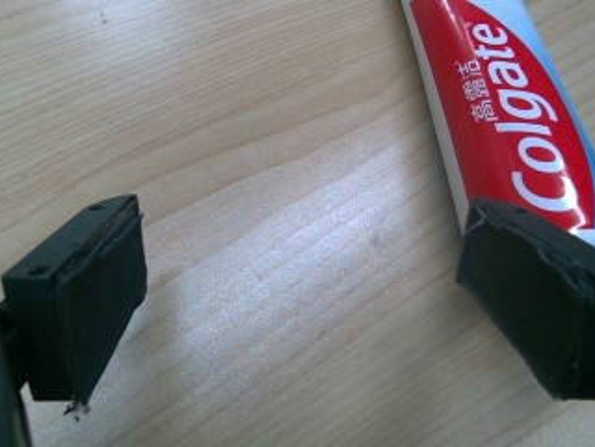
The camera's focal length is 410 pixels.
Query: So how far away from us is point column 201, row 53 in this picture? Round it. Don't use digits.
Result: Sixteen centimetres.
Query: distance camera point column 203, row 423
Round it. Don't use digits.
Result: Ten centimetres.
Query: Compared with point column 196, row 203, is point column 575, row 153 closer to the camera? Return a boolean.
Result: True
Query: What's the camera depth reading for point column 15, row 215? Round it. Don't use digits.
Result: Twelve centimetres.
